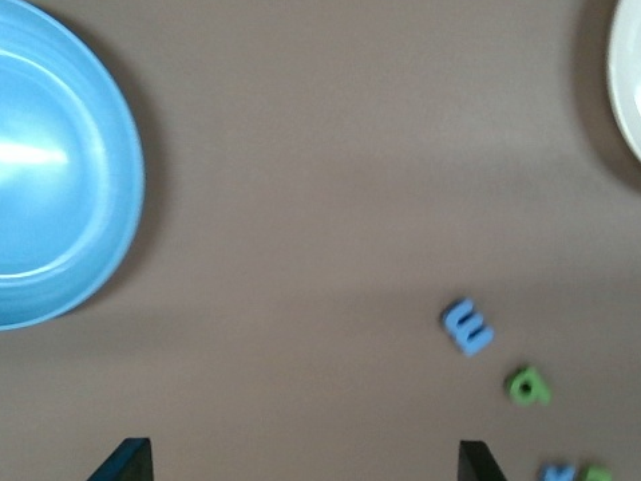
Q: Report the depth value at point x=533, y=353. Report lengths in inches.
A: Approximately 15.0 in.
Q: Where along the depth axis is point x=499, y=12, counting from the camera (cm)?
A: 34.3 cm from the camera.
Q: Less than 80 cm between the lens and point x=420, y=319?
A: yes
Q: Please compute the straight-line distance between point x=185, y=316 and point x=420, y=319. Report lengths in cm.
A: ~16.6 cm
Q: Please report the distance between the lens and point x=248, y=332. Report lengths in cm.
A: About 36.2 cm.
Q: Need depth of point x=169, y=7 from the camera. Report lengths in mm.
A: 328 mm or so.
